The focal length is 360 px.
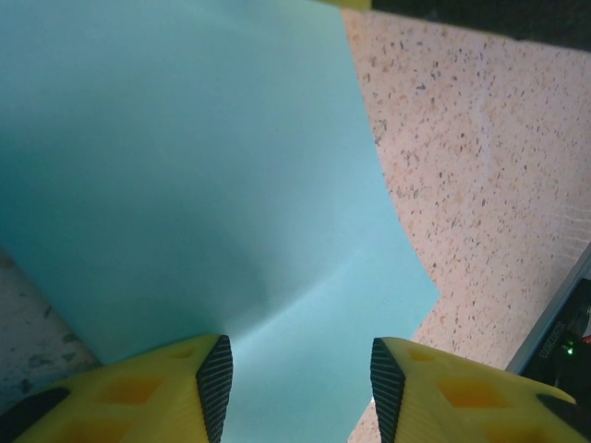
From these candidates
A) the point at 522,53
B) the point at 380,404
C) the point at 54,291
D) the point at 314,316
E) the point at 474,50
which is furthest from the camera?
the point at 522,53

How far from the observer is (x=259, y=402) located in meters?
0.107

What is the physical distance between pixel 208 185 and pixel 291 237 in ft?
0.098

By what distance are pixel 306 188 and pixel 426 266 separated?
8.0 centimetres

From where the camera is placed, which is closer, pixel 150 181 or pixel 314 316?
pixel 150 181

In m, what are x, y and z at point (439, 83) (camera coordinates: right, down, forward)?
(0.053, -0.051, 0.131)

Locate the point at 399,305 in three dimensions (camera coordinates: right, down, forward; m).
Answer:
(0.042, 0.034, 0.146)

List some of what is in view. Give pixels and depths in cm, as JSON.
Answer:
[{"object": "flat paper", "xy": [204, 166], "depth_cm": 8.0}]

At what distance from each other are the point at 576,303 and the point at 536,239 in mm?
163

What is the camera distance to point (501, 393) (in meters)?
0.063

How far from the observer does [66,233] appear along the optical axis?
2.59 inches

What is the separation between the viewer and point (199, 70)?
2.95 inches

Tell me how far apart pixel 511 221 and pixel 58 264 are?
8.64 inches

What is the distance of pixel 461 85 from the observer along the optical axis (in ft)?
0.464

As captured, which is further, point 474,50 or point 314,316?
point 474,50

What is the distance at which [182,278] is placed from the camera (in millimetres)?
83

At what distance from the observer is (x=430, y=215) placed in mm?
148

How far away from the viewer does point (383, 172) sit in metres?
0.122
